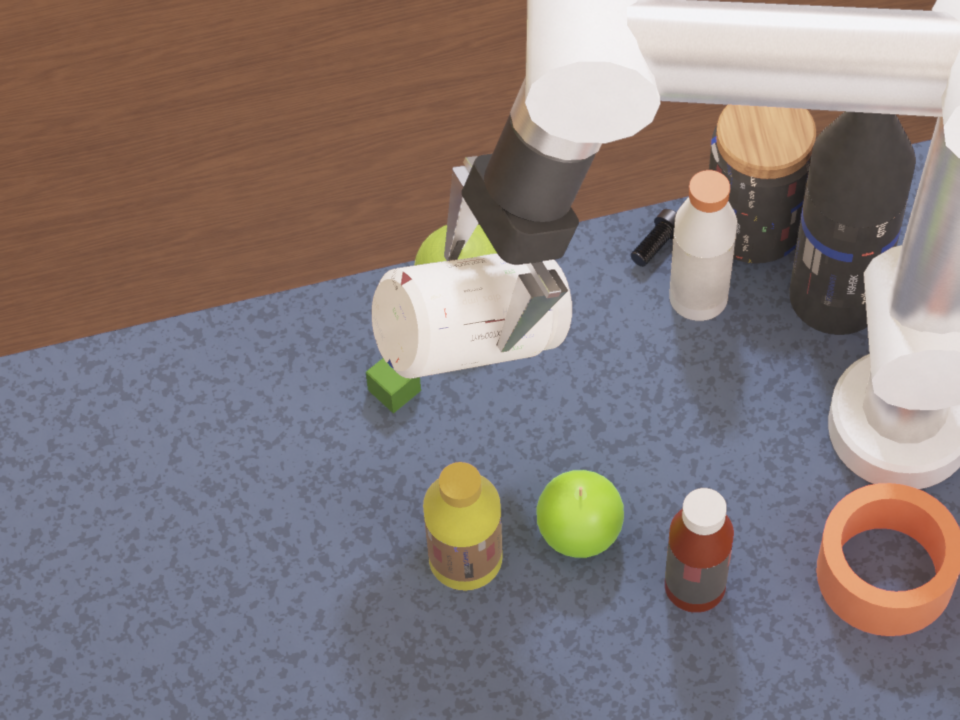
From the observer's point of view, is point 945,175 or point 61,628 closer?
point 945,175

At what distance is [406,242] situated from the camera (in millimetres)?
2754

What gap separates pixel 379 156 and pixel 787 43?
148.9cm

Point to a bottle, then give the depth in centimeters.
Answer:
(463, 528), 160.7 centimeters

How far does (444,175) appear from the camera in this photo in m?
2.806

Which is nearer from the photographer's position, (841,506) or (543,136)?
(543,136)

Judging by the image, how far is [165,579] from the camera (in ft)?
5.558

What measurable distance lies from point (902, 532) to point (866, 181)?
0.896 ft

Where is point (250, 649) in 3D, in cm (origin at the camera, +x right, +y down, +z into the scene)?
(-17.0, 21.4, 166.2)

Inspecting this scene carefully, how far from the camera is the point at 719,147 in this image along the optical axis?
1739 mm

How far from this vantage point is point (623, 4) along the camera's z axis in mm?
1405

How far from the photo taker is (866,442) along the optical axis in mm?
1699

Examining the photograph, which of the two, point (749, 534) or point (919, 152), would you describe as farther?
point (919, 152)

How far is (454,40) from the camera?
291.8 cm

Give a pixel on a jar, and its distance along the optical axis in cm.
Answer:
(764, 175), 172.4 cm

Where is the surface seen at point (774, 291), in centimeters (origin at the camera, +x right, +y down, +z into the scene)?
(23.8, -5.5, 181.4)

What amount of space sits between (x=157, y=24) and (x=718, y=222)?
4.677 ft

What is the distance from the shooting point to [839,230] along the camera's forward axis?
5.485ft

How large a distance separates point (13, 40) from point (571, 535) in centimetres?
155.5
